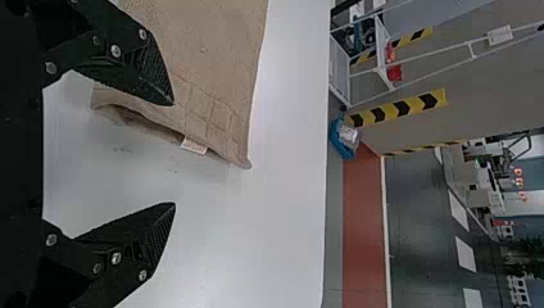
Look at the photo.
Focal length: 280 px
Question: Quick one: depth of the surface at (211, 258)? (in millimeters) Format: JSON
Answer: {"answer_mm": 280}

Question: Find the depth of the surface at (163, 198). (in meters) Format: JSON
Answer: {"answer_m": 0.254}

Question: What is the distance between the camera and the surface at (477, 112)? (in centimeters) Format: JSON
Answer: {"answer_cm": 206.1}

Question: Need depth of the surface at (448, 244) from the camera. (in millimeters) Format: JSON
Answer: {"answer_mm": 4880}

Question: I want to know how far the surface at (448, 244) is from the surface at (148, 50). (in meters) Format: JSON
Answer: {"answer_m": 5.905}

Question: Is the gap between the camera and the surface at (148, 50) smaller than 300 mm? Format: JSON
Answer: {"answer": true}

